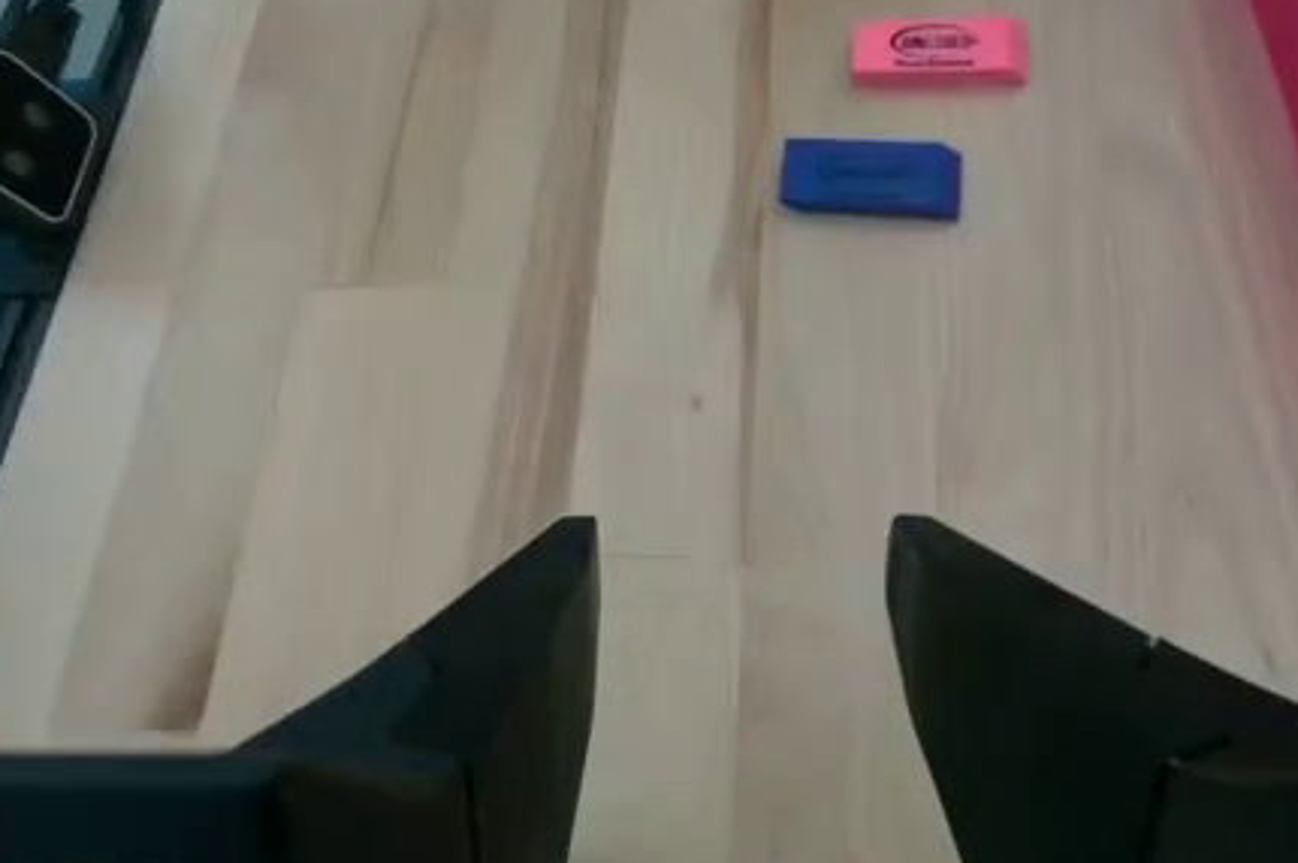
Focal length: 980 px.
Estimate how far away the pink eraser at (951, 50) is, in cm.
27.4
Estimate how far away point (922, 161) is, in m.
0.270
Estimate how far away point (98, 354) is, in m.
0.311
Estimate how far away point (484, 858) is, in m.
0.061
